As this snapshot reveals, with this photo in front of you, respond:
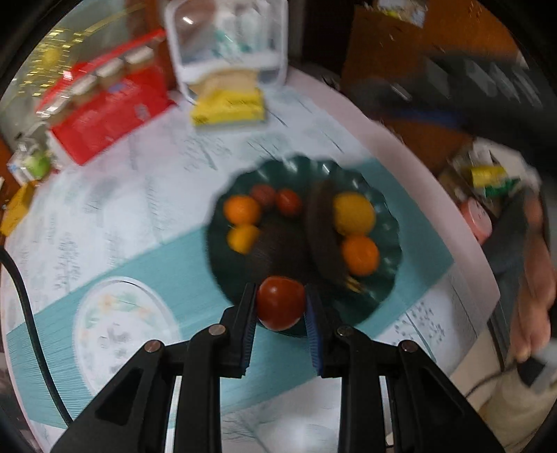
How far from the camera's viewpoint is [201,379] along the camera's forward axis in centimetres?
5.3

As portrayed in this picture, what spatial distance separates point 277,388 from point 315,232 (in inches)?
7.06

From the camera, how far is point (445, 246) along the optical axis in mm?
269

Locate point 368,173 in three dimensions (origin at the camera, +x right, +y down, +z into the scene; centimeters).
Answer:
(15.3, -10.5, 32.7)

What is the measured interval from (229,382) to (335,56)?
311.1cm

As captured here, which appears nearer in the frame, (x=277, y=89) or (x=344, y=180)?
(x=344, y=180)

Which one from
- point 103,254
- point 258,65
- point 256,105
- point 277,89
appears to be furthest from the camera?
point 277,89

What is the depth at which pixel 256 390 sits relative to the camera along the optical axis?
188mm

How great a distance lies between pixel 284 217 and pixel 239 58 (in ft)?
1.22

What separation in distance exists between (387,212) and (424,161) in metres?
1.70

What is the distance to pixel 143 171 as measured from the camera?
322 mm

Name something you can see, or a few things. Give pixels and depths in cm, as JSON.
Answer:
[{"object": "tomato", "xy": [280, 302], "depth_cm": 10.3}, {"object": "dark green scalloped dish", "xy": [388, 223], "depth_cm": 25.7}, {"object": "lemon", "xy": [353, 213], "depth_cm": 23.3}, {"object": "avocado", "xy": [280, 251], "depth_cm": 20.2}]

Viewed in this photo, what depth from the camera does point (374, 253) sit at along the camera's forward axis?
0.721 ft

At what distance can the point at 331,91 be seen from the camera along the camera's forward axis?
18.25 inches

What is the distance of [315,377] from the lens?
0.20m

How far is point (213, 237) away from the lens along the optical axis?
24.3 cm

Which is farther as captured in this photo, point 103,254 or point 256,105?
point 256,105

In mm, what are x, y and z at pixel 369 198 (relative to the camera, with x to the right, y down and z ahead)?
(128, -52, 277)
